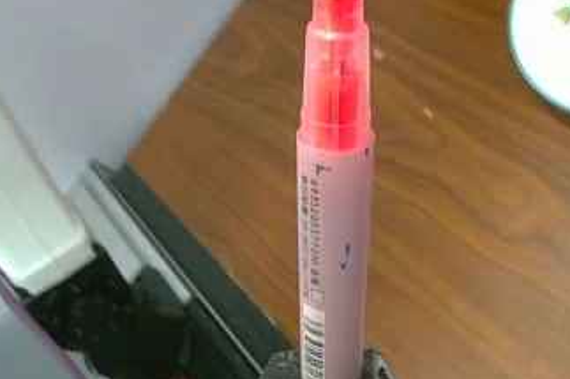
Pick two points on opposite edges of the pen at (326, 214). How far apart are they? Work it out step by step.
Real size ≈ 1.1 cm
Opposite edges: (299, 214), (369, 214)
Apparent size = 369 − 299 = 70 px
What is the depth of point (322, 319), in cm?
11.5
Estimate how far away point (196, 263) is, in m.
0.601
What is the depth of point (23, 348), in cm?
70.5
